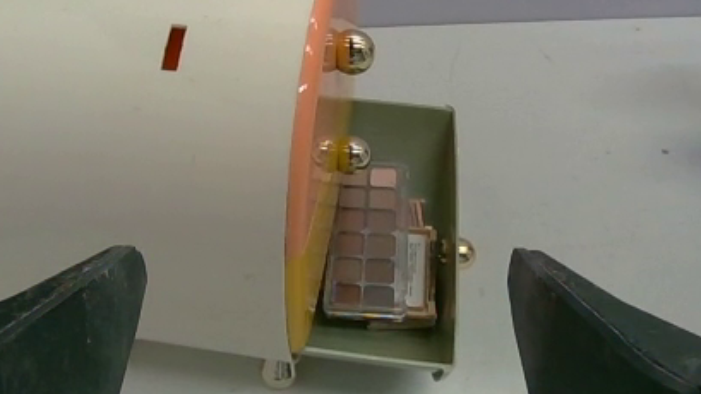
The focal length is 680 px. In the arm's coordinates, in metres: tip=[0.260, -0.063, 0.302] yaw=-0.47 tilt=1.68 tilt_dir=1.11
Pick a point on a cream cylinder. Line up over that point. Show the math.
Cream cylinder: at (122, 112)
Spot straight below the gripper: below the picture
Error right in the picture ≈ -0.086 m
Error up in the picture ≈ 0.128 m
Picture right, in the arm's axes = (cos(yaw), sin(yaw)) = (cos(-0.47), sin(-0.47)) = (0.892, -0.453)
Picture up, in the arm's axes = (-sin(yaw), cos(yaw)) = (0.453, 0.892)
Move = error right × picture right + error up × picture up = -0.086 × (0.892, -0.453) + 0.128 × (0.453, 0.892) = (-0.019, 0.153) m
Goal = tip + move = (0.260, -0.063) + (-0.019, 0.153) = (0.241, 0.090) m
Length of the move = √((-0.019)² + 0.153²) = 0.154 m
Lined up before the move (within 0.02 m)? 0.154 ≥ 0.02, so no
